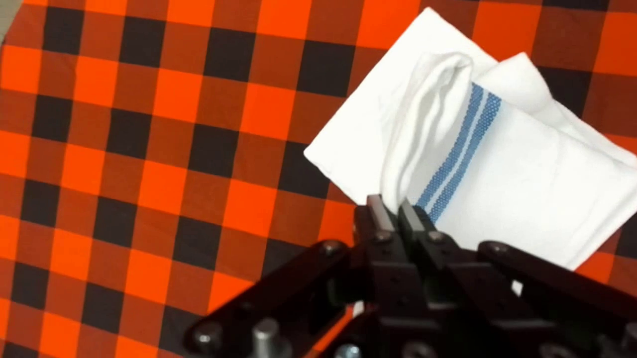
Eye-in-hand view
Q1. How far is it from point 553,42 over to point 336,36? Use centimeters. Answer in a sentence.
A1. The distance of point 553,42 from point 336,36 is about 15.4 cm.

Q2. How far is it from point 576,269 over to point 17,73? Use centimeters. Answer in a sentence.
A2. The distance of point 576,269 from point 17,73 is about 50.1 cm.

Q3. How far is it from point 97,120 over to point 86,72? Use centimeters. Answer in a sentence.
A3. The distance of point 97,120 from point 86,72 is about 4.4 cm.

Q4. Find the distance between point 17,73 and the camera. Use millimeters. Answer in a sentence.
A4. Looking through the camera, point 17,73 is about 346 mm away.

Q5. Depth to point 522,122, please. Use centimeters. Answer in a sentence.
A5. The camera sees point 522,122 at a depth of 23.6 cm.

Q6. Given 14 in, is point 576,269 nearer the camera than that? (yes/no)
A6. Yes

